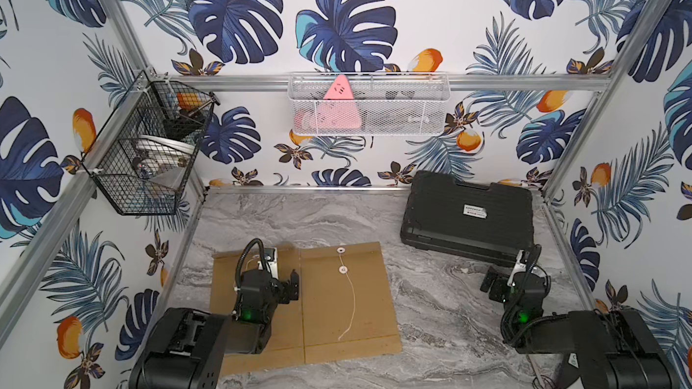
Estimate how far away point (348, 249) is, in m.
1.076
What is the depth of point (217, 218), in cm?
117.1
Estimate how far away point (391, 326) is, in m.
0.941
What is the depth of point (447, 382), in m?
0.850
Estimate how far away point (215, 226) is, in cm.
115.2
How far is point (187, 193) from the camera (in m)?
1.206
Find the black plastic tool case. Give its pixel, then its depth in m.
(495, 221), 1.072 m
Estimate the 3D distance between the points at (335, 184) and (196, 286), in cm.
55.4
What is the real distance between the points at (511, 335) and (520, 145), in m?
0.667
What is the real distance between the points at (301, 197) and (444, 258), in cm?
50.1
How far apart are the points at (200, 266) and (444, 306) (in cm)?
69.0
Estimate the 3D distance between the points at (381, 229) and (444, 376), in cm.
46.0
